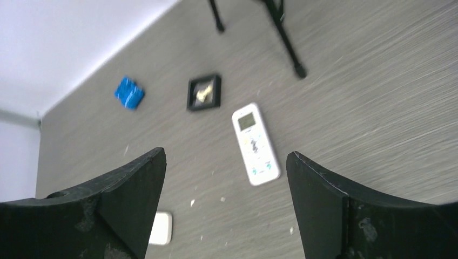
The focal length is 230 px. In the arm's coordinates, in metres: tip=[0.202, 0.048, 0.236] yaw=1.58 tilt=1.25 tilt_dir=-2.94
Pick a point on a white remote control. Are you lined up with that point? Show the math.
White remote control: at (260, 160)
Spot straight below the gripper: (309, 184)
Gap right in the picture ~ -0.066 m
Gap up in the picture ~ 0.038 m
Picture right, in the arm's axes = (cos(yaw), sin(yaw)) = (cos(1.58), sin(1.58)) = (-0.009, 1.000)
Picture up, in the arm's axes = (-sin(yaw), cos(yaw)) = (-1.000, -0.009)
Move = gap right * picture right + gap up * picture up = -0.066 * (-0.009, 1.000) + 0.038 * (-1.000, -0.009) = (-0.037, -0.066) m
New position = tip + move = (0.202, 0.048) + (-0.037, -0.066) = (0.165, -0.018) m
Length of the move = sqrt((-0.037)**2 + (-0.066)**2) = 0.076 m
Lined up (within 0.02 m)? 0.076 >= 0.02, so no
